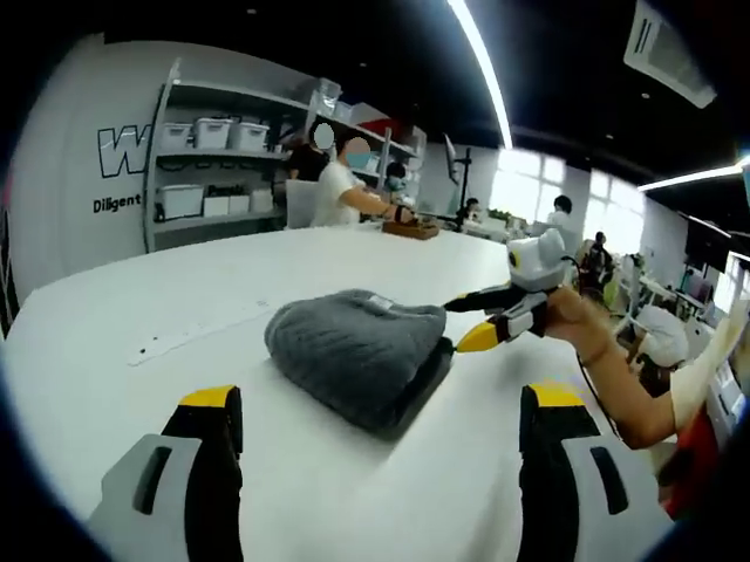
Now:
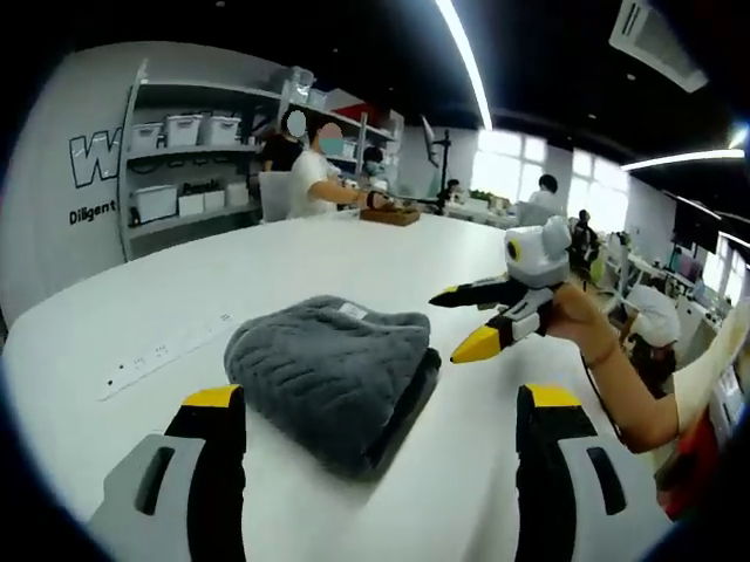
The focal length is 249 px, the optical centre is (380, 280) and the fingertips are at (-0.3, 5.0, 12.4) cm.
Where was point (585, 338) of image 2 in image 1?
[579, 338]
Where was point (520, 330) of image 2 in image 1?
[515, 327]
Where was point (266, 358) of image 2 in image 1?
[310, 328]
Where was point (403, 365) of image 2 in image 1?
[422, 344]
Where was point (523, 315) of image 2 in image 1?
[518, 314]
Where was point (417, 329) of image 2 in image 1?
[434, 317]
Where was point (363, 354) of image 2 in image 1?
[390, 332]
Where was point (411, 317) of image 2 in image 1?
[430, 309]
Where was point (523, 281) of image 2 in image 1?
[522, 287]
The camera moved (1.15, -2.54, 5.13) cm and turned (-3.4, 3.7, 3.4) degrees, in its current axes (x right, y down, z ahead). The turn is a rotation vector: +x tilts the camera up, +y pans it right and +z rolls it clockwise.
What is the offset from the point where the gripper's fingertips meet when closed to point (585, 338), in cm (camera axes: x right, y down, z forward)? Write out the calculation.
Match in image 1: (579, 338)
Lens distortion: too large to triangulate
Depth ≈ 21.4 cm
Right of the camera ≈ 24.4 cm
Down from the camera ≈ 7.0 cm
Offset = (right, down, depth) - fingertips = (24.4, 7.0, 21.4) - (-0.3, 5.0, 12.4) = (24.7, 2.0, 9.0) cm
Between the fingers? no
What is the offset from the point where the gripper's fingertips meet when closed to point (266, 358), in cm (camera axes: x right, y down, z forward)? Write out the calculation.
Match in image 1: (310, 328)
Lens distortion: too large to triangulate
Depth ≈ 18.2 cm
Right of the camera ≈ -9.3 cm
Down from the camera ≈ 6.4 cm
Offset = (right, down, depth) - fingertips = (-9.3, 6.4, 18.2) - (-0.3, 5.0, 12.4) = (-9.0, 1.4, 5.8) cm
Between the fingers? no
